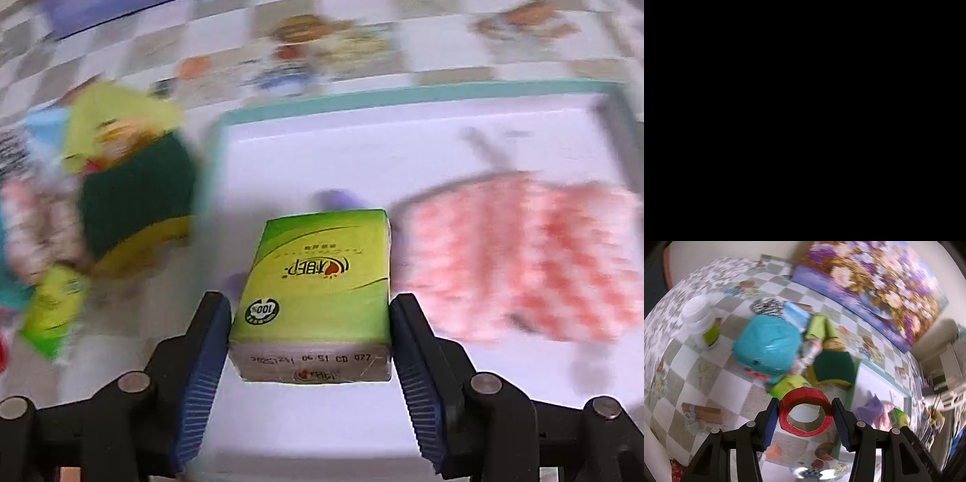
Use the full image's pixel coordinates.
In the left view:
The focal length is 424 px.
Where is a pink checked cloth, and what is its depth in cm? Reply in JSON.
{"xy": [525, 257], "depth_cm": 19.0}
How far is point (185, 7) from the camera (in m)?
0.42
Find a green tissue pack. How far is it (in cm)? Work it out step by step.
Position in the image: (318, 291)
Opposite edges: (241, 297), (389, 296)
Span in the image = √((389 - 241)² + (297 - 296)²) = 148 px
Real span ≈ 4.3 cm
Distance = focal length × real span / span in the image = 424 × 4.3 / 148 = 12.3 cm
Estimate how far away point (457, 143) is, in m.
0.27
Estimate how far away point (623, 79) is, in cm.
27.4
